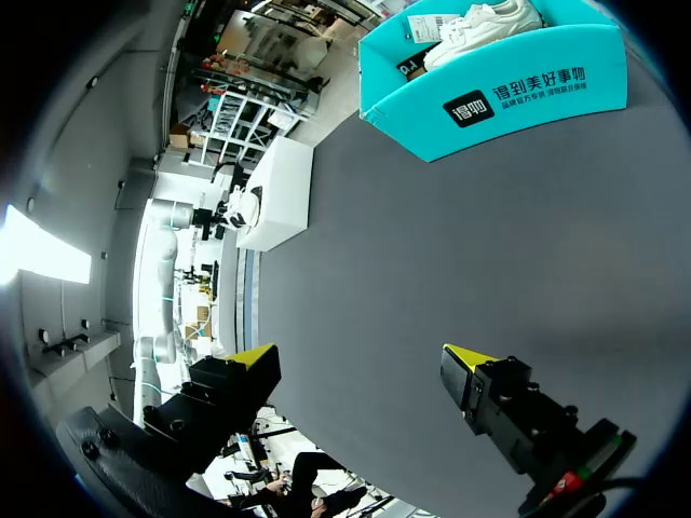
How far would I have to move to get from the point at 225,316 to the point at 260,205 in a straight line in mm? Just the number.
1719
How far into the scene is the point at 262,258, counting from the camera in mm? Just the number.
963
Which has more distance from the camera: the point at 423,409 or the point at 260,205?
point at 260,205
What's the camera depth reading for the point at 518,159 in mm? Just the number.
236
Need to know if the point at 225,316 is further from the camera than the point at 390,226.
Yes.
